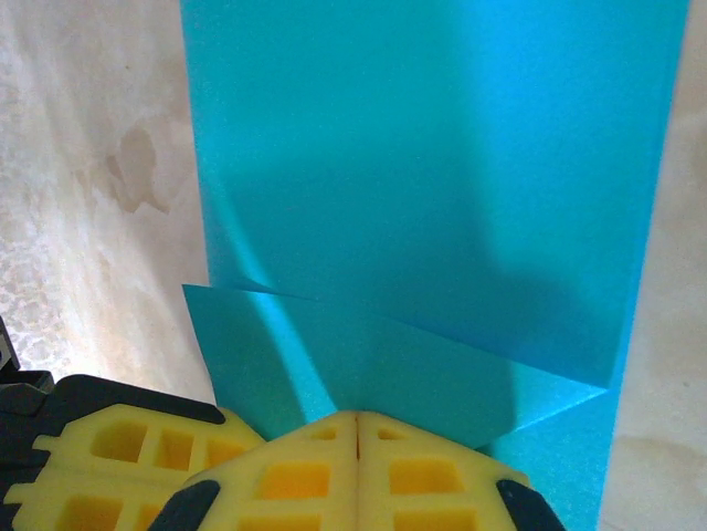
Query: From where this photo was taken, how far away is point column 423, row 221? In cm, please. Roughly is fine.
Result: The distance between the lens and point column 423, row 221 is 7cm.
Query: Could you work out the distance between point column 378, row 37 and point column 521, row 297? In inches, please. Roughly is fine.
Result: The 3D distance between point column 378, row 37 and point column 521, row 297 comes to 2in.
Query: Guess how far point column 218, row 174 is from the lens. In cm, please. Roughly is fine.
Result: The camera sees point column 218, row 174 at a depth of 11cm.
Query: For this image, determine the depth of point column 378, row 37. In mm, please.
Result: The camera sees point column 378, row 37 at a depth of 71mm.
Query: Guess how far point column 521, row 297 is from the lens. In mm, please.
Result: Point column 521, row 297 sits 63mm from the camera.
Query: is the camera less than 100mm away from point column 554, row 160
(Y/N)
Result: Y
